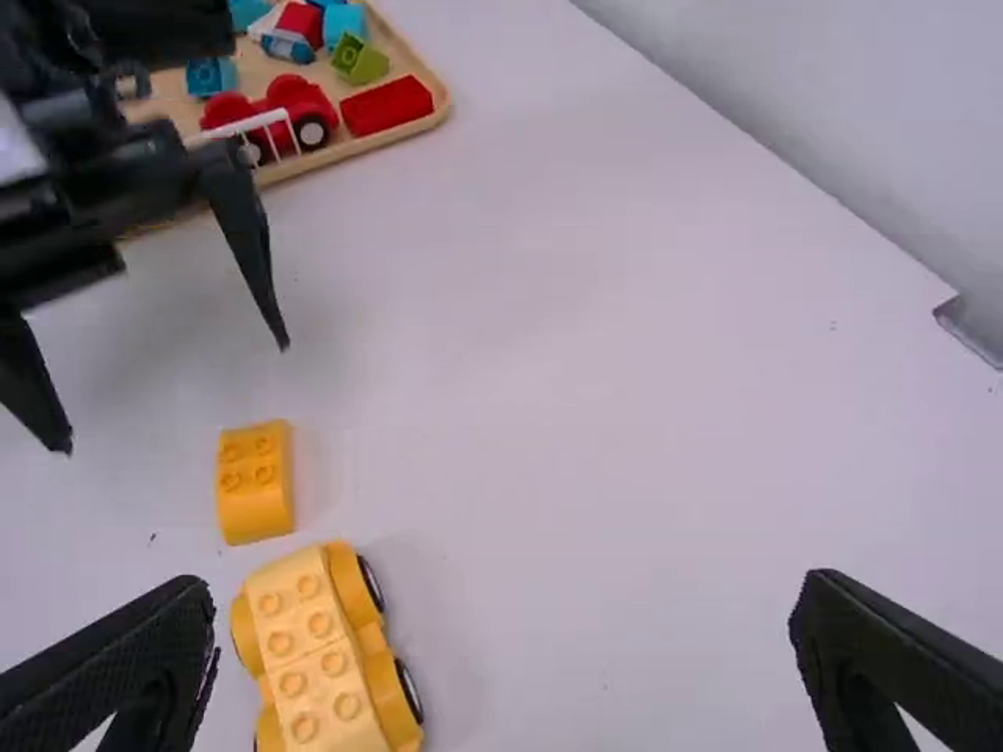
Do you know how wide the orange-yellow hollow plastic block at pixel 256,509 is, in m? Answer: 0.035
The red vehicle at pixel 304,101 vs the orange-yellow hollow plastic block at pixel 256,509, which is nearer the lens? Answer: orange-yellow hollow plastic block
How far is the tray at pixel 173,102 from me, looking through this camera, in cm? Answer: 50.5
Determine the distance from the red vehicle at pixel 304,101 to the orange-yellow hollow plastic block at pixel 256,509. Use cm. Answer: 31.6
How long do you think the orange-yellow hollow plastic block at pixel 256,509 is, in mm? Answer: 56
